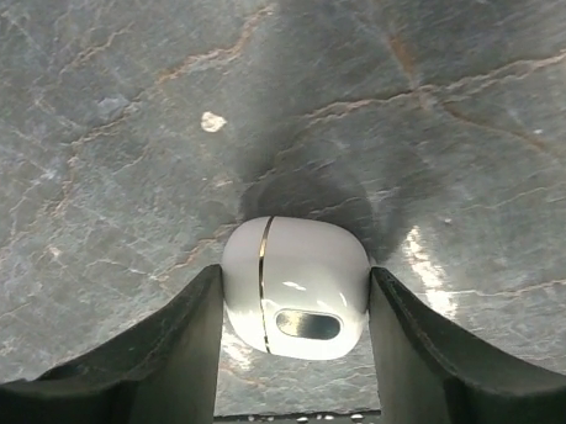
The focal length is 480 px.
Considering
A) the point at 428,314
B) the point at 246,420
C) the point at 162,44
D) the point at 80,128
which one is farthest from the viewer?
the point at 246,420

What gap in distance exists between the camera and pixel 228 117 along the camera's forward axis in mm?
130

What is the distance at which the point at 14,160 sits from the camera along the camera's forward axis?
16.1 cm

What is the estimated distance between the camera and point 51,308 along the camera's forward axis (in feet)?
0.721

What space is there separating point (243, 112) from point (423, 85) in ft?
0.153

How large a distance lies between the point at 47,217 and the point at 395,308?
0.435 ft

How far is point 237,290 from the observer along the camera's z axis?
0.466 ft

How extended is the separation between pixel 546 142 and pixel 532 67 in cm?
2.0

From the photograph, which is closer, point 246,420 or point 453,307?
point 453,307

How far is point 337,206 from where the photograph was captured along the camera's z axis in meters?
0.141

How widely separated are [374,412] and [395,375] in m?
0.126

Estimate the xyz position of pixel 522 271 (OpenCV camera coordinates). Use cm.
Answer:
(7.1, 1.8, 14.0)

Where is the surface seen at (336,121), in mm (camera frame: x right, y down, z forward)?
(14, -23, 123)

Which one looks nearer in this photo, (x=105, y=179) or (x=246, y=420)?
(x=105, y=179)

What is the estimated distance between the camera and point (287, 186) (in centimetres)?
14.1

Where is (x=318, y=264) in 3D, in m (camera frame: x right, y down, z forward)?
(0.010, 0.015, 0.135)

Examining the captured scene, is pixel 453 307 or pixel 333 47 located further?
pixel 453 307

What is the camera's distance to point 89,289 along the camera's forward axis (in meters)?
0.202

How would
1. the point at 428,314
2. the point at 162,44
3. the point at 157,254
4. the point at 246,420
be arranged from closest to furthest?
the point at 428,314 < the point at 162,44 < the point at 157,254 < the point at 246,420

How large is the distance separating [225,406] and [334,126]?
17.4 cm

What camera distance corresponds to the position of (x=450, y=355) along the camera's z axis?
79 mm

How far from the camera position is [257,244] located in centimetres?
13.9

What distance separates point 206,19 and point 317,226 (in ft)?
0.209
